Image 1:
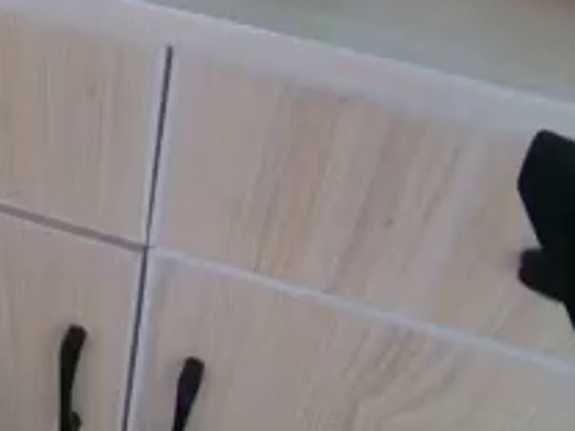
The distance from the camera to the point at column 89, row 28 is 0.364 metres.
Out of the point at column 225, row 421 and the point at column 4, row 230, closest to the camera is the point at column 4, row 230.
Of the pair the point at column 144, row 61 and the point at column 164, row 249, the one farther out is the point at column 164, row 249.
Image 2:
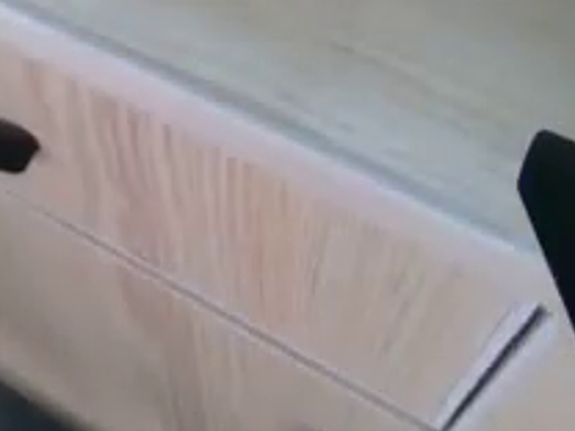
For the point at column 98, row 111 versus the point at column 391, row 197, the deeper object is the point at column 98, row 111.
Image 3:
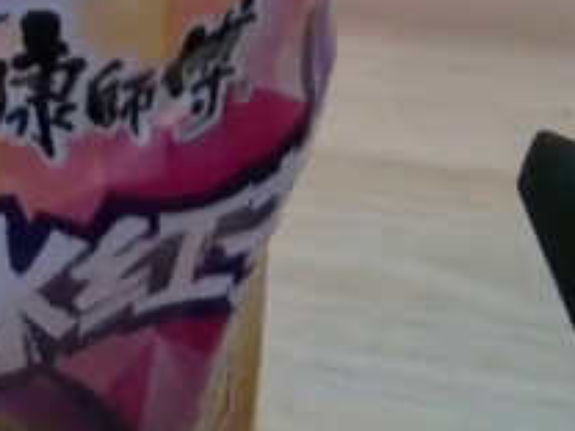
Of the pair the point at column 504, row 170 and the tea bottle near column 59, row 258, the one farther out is the point at column 504, row 170.
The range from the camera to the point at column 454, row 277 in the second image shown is 0.239 metres.
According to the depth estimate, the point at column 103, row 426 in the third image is 0.104 metres from the camera.
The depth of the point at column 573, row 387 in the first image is 0.503 metres.
